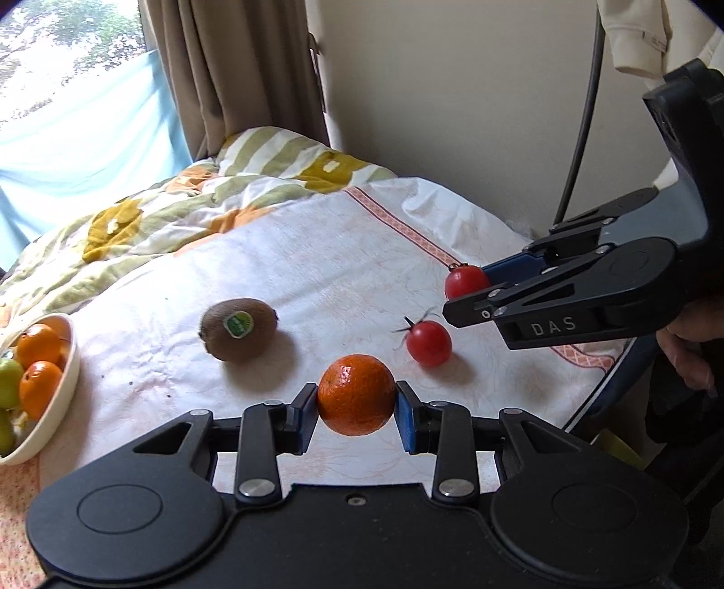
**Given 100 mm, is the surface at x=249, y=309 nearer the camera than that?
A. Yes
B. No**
B.

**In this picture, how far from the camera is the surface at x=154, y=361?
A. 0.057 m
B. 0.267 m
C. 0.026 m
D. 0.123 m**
B.

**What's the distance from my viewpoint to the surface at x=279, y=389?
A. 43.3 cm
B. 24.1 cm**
B.

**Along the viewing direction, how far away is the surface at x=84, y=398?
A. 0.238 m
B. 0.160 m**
A.

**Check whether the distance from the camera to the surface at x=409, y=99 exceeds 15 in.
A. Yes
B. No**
A.

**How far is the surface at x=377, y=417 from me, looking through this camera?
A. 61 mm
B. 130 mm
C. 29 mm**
B.

